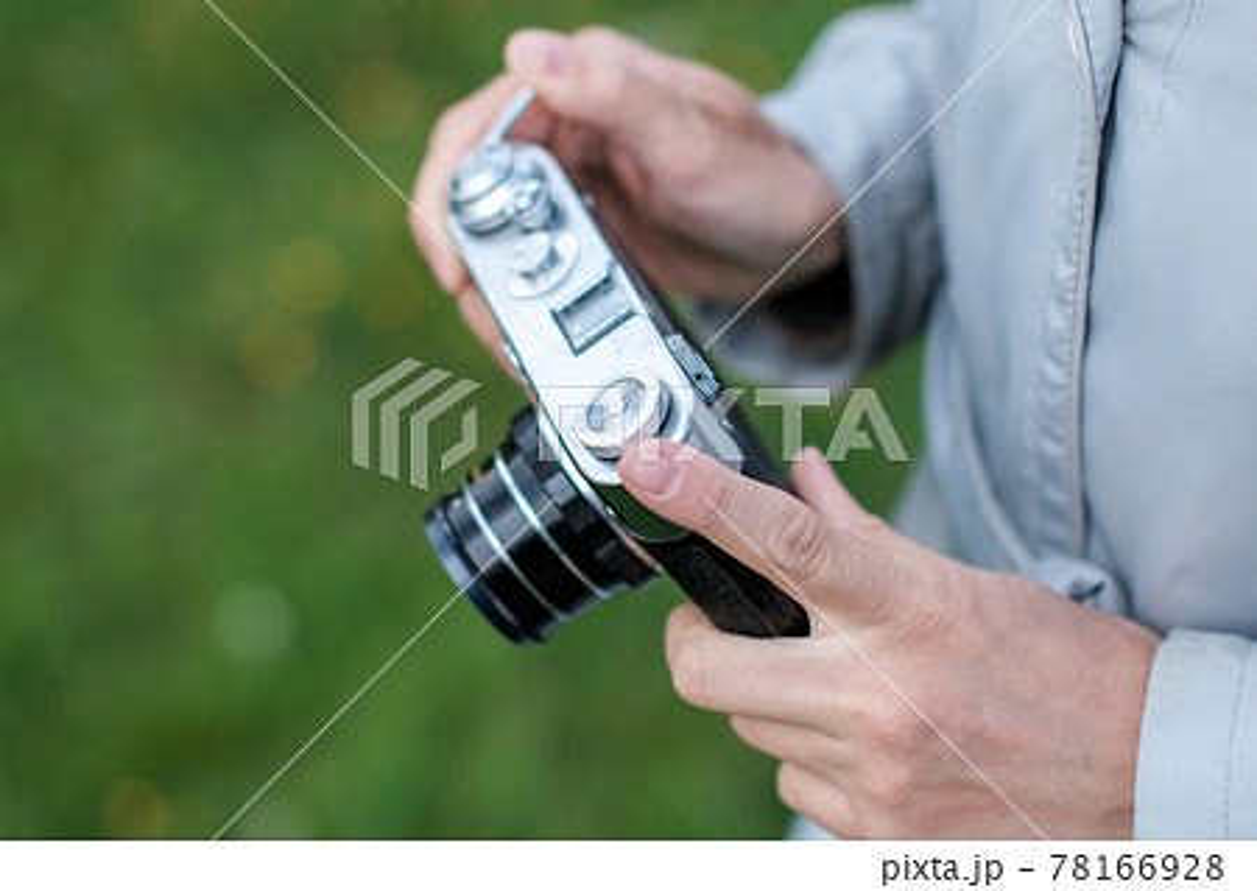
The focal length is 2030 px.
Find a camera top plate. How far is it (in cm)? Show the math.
Location: (579, 314)
Endpoints: (470, 155), (733, 467)
Apparent size = √((733 − 470)² + (467 − 155)²) = 408 px
Real size ≈ 11.1 cm
Distance = focal length × real size ÷ apparent size = 2030 × 11.1 ÷ 408 = 55.2 cm
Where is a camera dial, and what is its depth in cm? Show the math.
Location: (624, 414)
Endpoints: (585, 445), (660, 384)
Apparent size = √((660 − 585)² + (445 − 384)²) = 97 px
Real size ≈ 2.5 cm
Distance = focal length × real size ÷ apparent size = 2030 × 2.5 ÷ 97 = 52.3 cm
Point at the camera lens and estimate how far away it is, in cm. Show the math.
Location: (532, 540)
Endpoints: (470, 479), (596, 601)
Apparent size = √((596 − 470)² + (601 − 479)²) = 175 px
Real size ≈ 5.1 cm
Distance = focal length × real size ÷ apparent size = 2030 × 5.1 ÷ 175 = 59.2 cm
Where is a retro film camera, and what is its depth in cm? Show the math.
Location: (582, 417)
Endpoints: (504, 115), (627, 585)
Apparent size = √((627 − 504)² + (585 − 115)²) = 486 px
Real size ≈ 13.5 cm
Distance = focal length × real size ÷ apparent size = 2030 × 13.5 ÷ 486 = 56.4 cm
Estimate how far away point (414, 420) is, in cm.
68.2
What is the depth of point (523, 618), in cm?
60.3
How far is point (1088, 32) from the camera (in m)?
0.500
